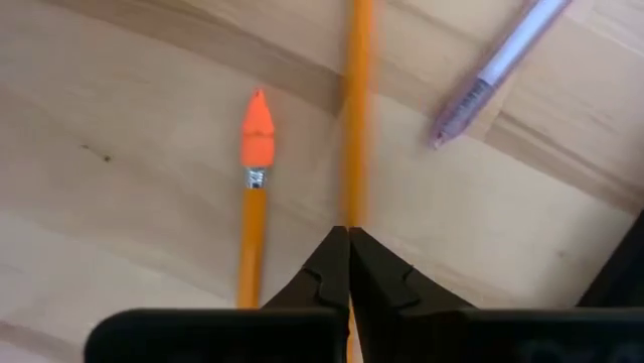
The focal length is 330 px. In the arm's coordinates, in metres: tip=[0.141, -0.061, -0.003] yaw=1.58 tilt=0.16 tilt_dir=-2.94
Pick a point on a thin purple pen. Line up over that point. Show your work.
Thin purple pen: at (461, 110)
Spot straight below the gripper: (348, 226)
Gap right in the picture ≈ 0.036 m
Gap up in the picture ≈ 0.043 m
Picture right, in the arm's axes = (cos(yaw), sin(yaw)) = (cos(1.58), sin(1.58)) = (-0.009, 1.000)
Picture up, in the arm's axes = (-sin(yaw), cos(yaw)) = (-1.000, -0.009)
Move = gap right × picture right + gap up × picture up = 0.036 × (-0.009, 1.000) + 0.043 × (-1.000, -0.009) = (-0.043, 0.036) m
New position = tip + move = (0.141, -0.061) + (-0.043, 0.036) = (0.098, -0.025) m
Distance to move = √((-0.043)² + 0.036²) = 0.056 m
Lined up before the move (within 0.02 m)? 0.056 ≥ 0.02, so no
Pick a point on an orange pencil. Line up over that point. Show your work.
Orange pencil: at (258, 142)
Spot straight below the gripper: (348, 226)
Gap right in the picture ≈ -0.032 m
Gap up in the picture ≈ 0.031 m
Picture right, in the arm's axes = (cos(yaw), sin(yaw)) = (cos(1.58), sin(1.58)) = (-0.009, 1.000)
Picture up, in the arm's axes = (-sin(yaw), cos(yaw)) = (-1.000, -0.009)
Move = gap right × picture right + gap up × picture up = -0.032 × (-0.009, 1.000) + 0.031 × (-1.000, -0.009) = (-0.031, -0.032) m
New position = tip + move = (0.141, -0.061) + (-0.031, -0.032) = (0.110, -0.093) m
Distance to move = √((-0.031)² + (-0.032)²) = 0.045 m
Lined up before the move (within 0.02 m)? 0.045 ≥ 0.02, so no
